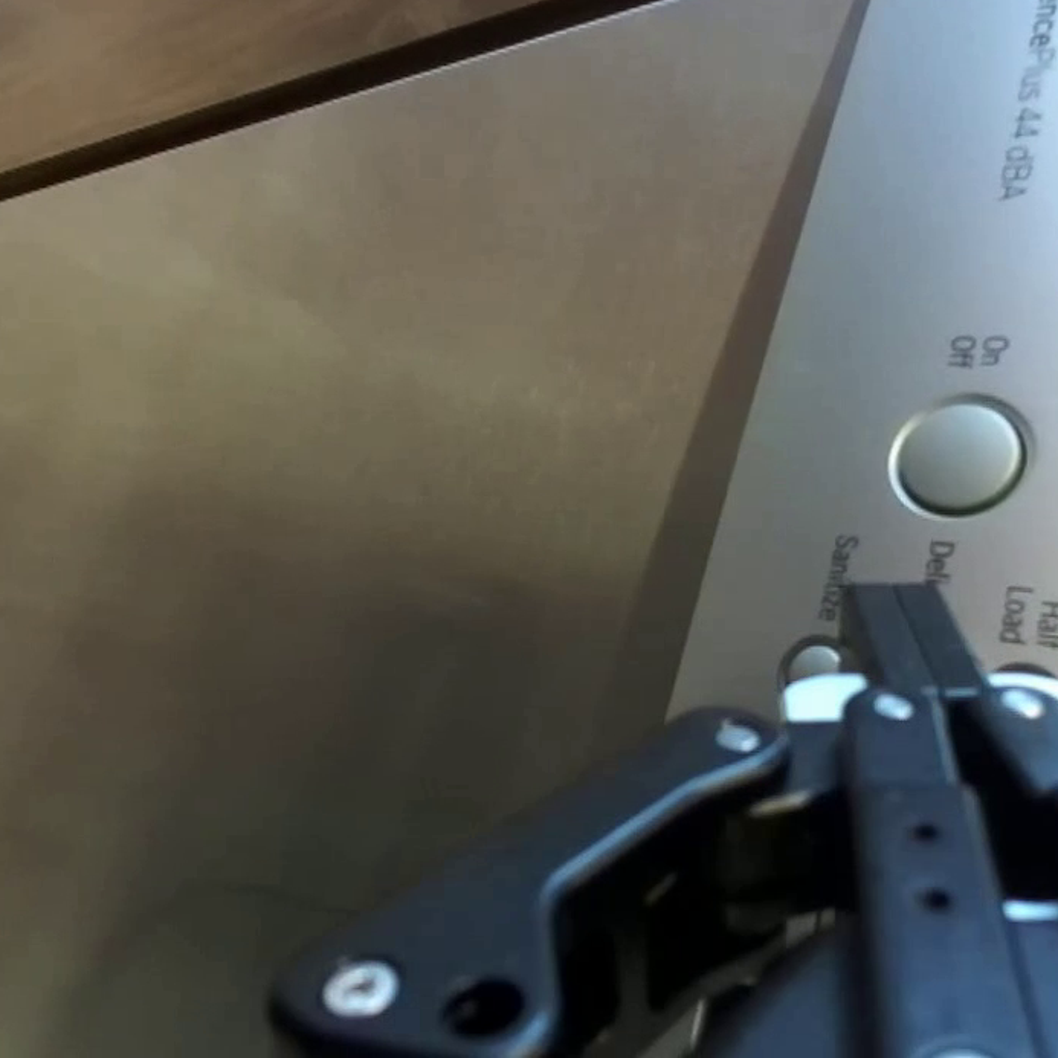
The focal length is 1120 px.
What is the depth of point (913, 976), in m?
0.08
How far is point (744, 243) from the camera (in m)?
0.26
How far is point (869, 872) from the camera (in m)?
0.09
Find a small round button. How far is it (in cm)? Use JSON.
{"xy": [956, 460], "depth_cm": 19.5}
